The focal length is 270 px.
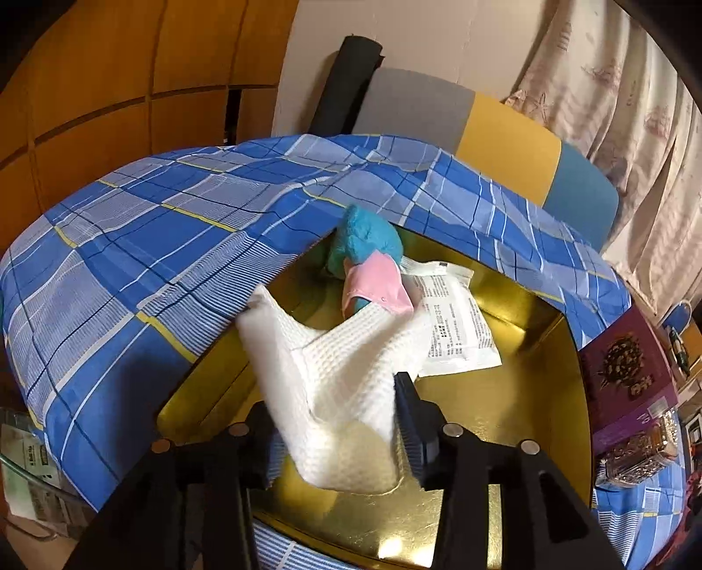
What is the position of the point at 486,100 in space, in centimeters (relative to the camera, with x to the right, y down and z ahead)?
(50.6, -73.5, 65.2)

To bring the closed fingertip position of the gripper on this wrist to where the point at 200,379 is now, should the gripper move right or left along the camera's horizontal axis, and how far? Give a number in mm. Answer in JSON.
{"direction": "left", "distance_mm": 78}

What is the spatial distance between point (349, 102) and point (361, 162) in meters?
0.519

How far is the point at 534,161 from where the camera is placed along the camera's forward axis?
68.0cm

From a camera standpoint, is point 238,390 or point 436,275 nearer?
point 238,390

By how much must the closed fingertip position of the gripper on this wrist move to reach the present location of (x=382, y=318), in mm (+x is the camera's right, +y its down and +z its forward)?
(21, -28, 20)

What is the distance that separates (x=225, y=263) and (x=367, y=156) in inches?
20.79

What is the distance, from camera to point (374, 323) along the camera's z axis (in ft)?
0.477

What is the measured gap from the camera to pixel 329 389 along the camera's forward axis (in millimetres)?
112

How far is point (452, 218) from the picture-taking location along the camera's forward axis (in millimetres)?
502

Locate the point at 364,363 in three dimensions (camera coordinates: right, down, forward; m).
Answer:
(0.009, 0.026, 0.119)

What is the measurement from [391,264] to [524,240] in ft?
1.657

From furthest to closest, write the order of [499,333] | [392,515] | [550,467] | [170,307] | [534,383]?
[499,333]
[534,383]
[170,307]
[392,515]
[550,467]

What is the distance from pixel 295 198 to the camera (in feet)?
1.202

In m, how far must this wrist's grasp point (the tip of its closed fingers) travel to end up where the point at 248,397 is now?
0.077

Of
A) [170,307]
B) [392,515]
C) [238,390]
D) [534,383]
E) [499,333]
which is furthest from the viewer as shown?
[499,333]

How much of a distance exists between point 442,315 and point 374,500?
151 mm

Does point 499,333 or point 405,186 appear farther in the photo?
point 405,186

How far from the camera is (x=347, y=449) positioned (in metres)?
0.092

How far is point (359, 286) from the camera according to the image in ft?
0.636

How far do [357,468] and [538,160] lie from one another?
1075 mm

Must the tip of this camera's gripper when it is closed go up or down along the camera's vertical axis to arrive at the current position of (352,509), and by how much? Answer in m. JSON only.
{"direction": "down", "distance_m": 0.087}

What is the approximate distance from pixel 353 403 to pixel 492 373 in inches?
7.29

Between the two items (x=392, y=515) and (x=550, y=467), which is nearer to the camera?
(x=550, y=467)

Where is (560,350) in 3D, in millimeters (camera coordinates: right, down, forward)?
(233, 48, 221)

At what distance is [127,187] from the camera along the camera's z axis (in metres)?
0.345

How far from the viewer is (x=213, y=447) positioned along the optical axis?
67 mm
